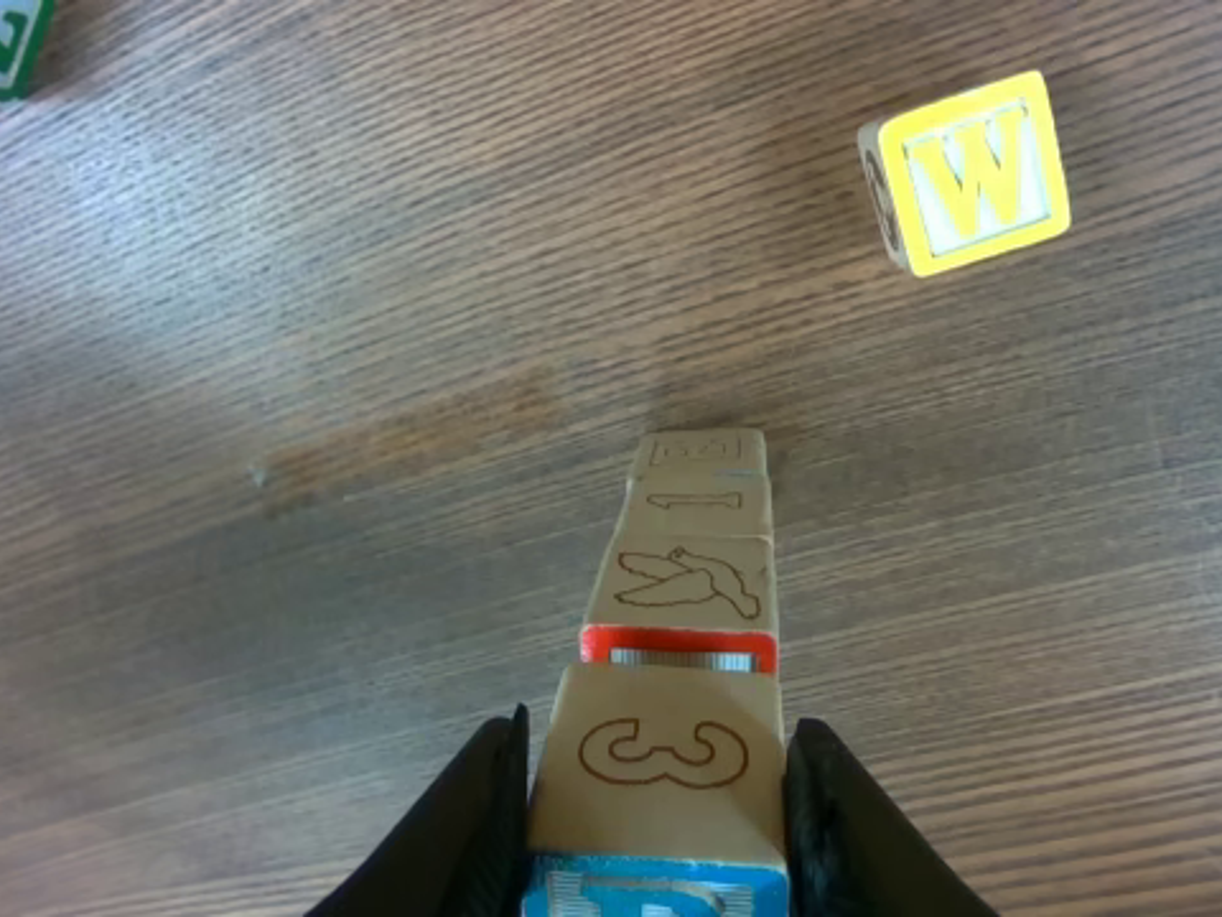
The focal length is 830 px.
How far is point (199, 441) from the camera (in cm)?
22.2
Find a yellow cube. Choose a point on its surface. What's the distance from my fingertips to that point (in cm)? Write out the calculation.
Where the fingertips would meet: pixel (659, 760), depth ≈ 9.5 cm
Yellow cube: pixel (961, 156), depth ≈ 15.1 cm
Ahead = object depth - fingertip depth = 15.1 - 9.5 = 5.6 cm
Right of the fingertips ≈ 5.5 cm
Down from the fingertips ≈ -9.0 cm
Total distance = √(ahead² + right² + down²) = √(5.6² + 5.5² + (-9.0)²) = 11.9 cm
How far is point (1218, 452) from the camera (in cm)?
19.5
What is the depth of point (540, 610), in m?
0.23
